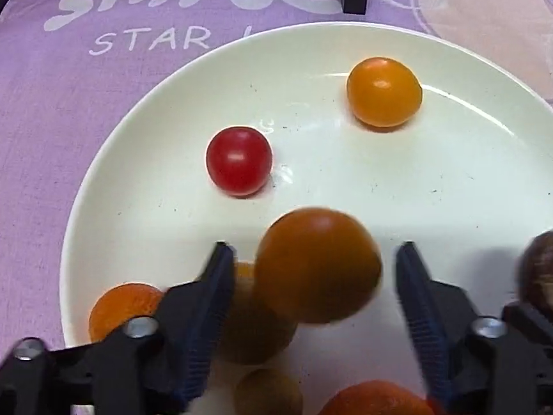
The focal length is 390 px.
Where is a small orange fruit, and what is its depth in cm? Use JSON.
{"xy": [384, 91], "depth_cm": 18.7}
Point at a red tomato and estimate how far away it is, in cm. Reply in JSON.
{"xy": [238, 162], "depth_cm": 16.6}
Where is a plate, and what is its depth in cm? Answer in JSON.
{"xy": [480, 183], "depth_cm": 19.2}
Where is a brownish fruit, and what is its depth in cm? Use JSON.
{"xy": [269, 403], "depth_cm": 11.3}
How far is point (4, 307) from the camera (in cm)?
14.4
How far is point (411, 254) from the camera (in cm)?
10.9
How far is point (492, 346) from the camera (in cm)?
6.8
